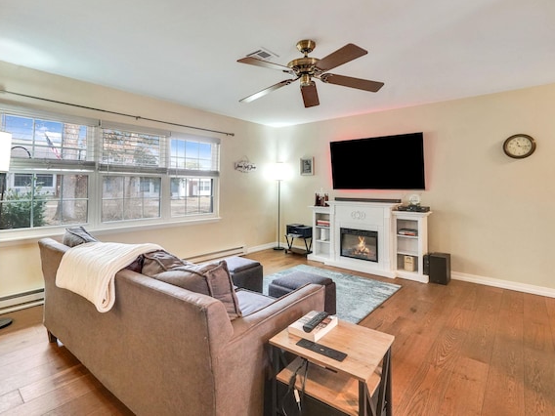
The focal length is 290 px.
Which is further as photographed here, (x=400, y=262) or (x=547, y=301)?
(x=400, y=262)

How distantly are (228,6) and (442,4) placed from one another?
141 centimetres

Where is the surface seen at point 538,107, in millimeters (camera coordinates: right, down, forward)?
(3044, -1168, 3369)

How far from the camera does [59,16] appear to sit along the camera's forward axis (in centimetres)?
202

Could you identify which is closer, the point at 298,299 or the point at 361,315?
the point at 298,299

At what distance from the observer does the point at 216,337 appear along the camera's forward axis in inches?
43.1

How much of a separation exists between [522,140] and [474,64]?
53.3 inches

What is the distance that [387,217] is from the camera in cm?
409

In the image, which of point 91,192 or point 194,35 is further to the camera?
point 91,192

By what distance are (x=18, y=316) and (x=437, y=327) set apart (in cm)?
396

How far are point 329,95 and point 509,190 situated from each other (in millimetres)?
2526

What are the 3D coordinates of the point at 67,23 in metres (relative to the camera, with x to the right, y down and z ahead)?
(-1.58, -1.38, 2.12)

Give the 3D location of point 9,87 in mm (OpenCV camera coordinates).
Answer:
(-2674, -1202, 2801)

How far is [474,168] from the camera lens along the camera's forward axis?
379 centimetres

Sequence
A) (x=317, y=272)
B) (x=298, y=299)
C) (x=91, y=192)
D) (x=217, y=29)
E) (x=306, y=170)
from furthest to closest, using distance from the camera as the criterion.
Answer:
(x=306, y=170)
(x=317, y=272)
(x=91, y=192)
(x=217, y=29)
(x=298, y=299)

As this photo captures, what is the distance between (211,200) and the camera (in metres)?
4.82

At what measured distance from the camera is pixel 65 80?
10.3 feet

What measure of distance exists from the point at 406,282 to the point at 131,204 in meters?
3.85

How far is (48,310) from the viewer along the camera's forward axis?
7.29 feet

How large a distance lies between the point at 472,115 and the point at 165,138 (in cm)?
417

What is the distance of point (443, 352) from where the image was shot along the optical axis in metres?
2.23

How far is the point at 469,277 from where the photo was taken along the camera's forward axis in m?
3.87

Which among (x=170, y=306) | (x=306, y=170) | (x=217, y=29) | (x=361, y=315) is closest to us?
(x=170, y=306)
